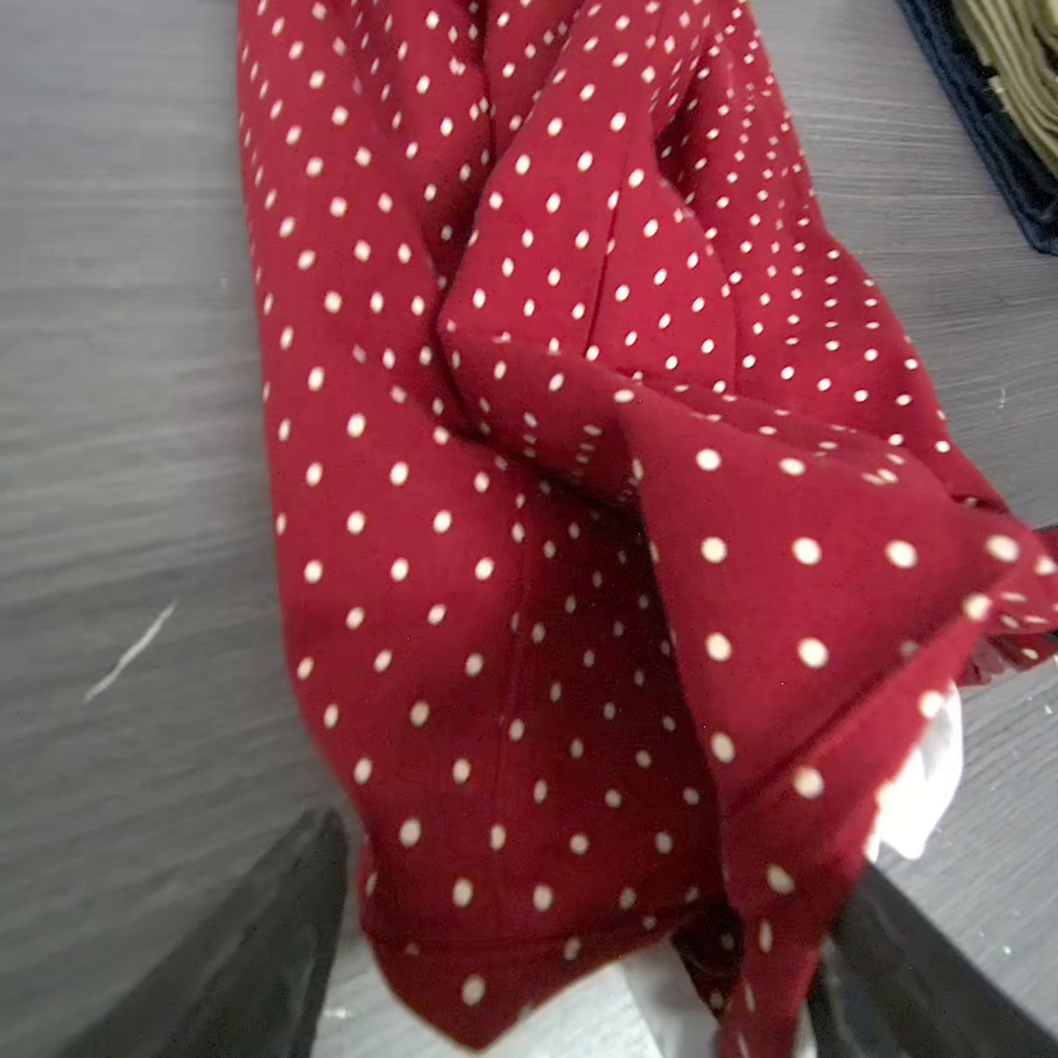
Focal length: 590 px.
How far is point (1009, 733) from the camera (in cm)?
21.2
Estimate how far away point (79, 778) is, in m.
0.123
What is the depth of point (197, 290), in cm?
16.3
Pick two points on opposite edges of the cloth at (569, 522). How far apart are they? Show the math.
True size: about 19.8 cm
Edge pixels: (275, 548), (990, 486)
Size in the image = sqrt((990 - 275)^2 + (548 - 486)^2) = 718 px
